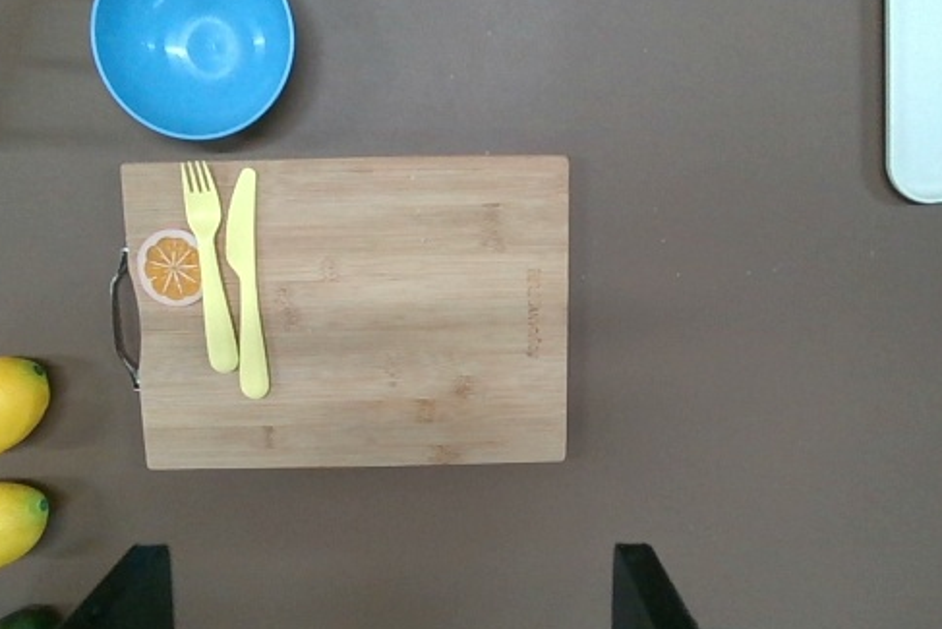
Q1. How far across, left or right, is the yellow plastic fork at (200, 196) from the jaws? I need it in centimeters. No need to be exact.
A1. 17 centimeters to the left

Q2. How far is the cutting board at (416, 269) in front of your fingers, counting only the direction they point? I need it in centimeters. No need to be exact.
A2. 40 centimeters

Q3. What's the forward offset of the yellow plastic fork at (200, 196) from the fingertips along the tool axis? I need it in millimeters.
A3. 388 millimeters

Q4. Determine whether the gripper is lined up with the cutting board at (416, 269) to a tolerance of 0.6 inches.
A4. Nope

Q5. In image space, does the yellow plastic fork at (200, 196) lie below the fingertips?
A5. Nope

